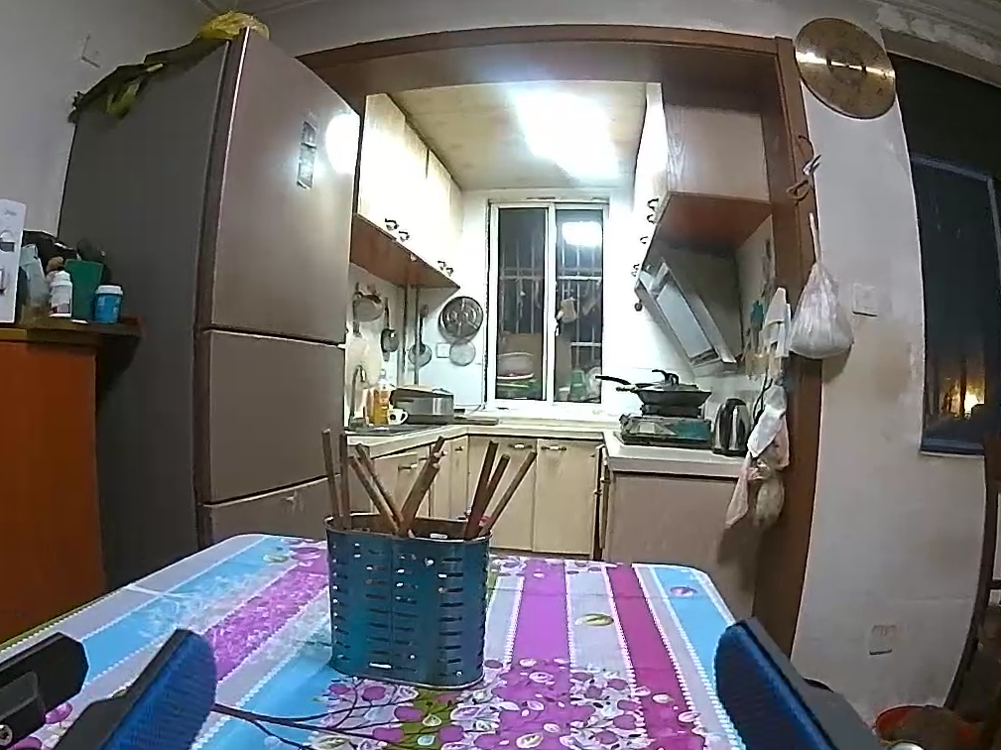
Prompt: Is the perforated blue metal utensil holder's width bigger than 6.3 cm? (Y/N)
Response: Y

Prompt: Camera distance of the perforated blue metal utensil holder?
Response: 51.7 cm

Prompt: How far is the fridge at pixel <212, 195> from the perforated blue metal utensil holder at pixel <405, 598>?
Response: 97.8 cm

